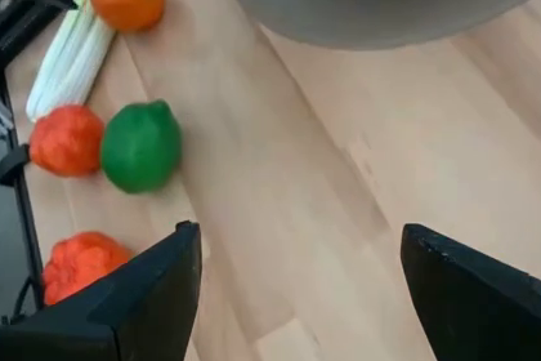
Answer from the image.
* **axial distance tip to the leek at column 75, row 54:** 385 millimeters.
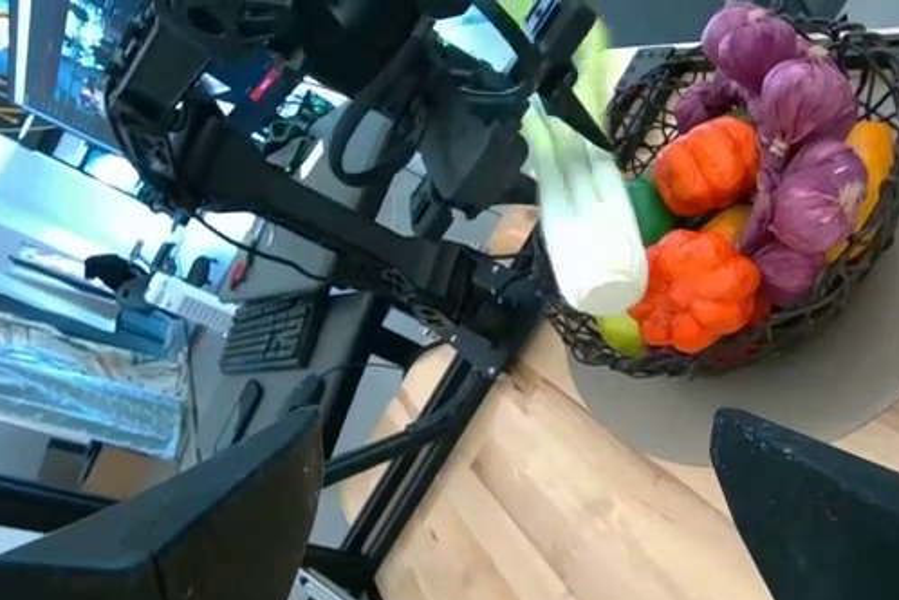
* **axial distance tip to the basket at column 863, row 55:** 344 millimeters.
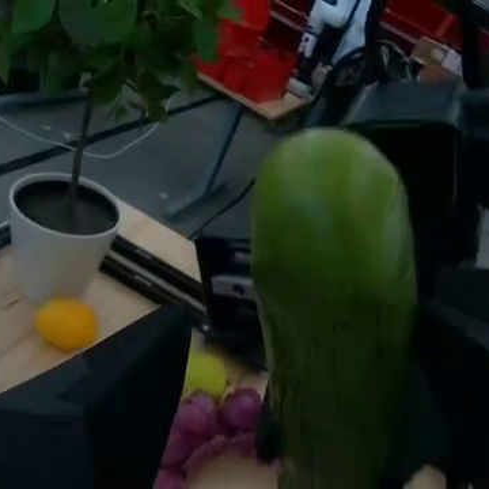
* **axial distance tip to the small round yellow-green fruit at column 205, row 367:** 353 millimeters.
